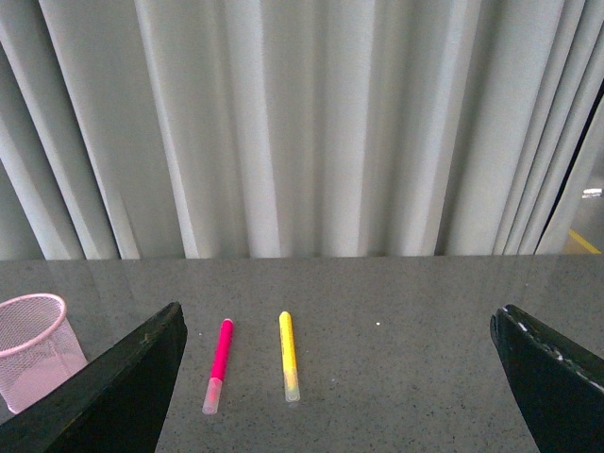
The end effector points straight at the yellow marker at pixel (288,351) after shifting three centimetres left and twenty-nine centimetres down.
The pink pen lies roughly thirty-eight centimetres from the fingertips.
Looking through the camera, the yellow marker at pixel (288,351) is about forty-six centimetres away.
